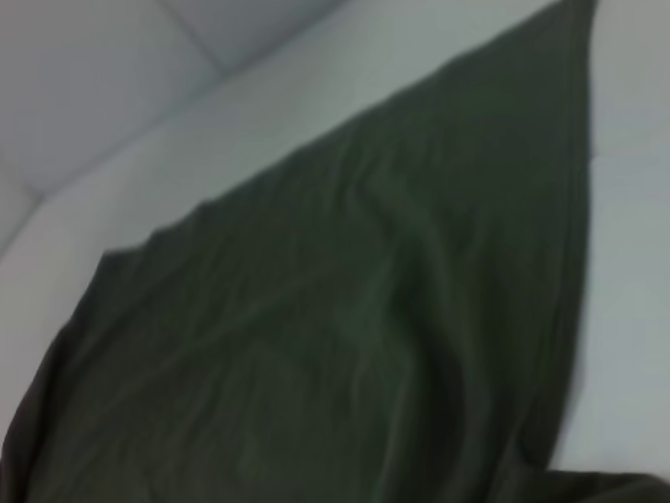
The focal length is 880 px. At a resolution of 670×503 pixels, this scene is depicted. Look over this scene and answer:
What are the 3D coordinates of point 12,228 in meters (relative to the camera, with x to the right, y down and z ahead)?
(-0.454, -0.032, 1.274)

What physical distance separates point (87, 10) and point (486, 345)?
87.2cm

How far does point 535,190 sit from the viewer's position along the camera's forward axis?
18.35 inches

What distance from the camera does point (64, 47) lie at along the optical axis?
3.767ft

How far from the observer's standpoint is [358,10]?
0.958 meters

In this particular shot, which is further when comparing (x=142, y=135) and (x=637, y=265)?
(x=142, y=135)

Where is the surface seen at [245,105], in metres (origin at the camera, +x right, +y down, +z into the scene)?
(-0.099, -0.162, 0.987)

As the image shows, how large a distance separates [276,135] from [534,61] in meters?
0.321

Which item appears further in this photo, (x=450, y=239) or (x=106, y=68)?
(x=106, y=68)

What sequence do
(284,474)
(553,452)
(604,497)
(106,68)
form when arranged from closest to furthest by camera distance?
1. (604,497)
2. (553,452)
3. (284,474)
4. (106,68)

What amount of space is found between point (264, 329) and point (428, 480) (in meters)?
0.228

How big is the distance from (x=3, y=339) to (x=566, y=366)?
74.4 centimetres

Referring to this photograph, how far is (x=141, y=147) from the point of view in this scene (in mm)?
1161

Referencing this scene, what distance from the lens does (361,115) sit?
72.2cm

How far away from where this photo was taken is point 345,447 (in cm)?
41.1

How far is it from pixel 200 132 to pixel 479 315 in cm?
67.5

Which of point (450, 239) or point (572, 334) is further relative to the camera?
point (450, 239)

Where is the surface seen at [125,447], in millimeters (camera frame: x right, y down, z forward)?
(-133, 125, 565)

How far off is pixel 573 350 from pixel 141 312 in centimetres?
44.0

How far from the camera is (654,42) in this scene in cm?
50.1

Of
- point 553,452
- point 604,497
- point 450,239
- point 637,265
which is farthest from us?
point 450,239

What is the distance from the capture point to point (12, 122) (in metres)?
1.246

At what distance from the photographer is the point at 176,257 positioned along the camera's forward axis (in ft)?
2.483
